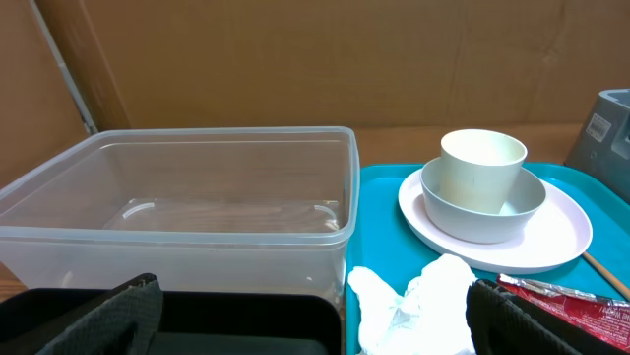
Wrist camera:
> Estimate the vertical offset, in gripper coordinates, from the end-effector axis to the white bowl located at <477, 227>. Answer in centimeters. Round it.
down 10 centimeters
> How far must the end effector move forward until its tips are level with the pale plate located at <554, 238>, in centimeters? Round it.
18 centimeters
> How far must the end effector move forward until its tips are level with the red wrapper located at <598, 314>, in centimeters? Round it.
9 centimeters
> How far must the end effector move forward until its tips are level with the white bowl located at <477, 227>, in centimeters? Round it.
18 centimeters
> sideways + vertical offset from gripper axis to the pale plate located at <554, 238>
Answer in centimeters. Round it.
right 23 centimeters and down 12 centimeters
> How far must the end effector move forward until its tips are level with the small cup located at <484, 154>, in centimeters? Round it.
22 centimeters
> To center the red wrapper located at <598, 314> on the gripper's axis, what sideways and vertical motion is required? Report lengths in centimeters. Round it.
right 20 centimeters and down 11 centimeters
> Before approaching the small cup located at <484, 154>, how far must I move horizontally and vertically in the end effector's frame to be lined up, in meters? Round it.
right 0.17 meters and down 0.05 meters
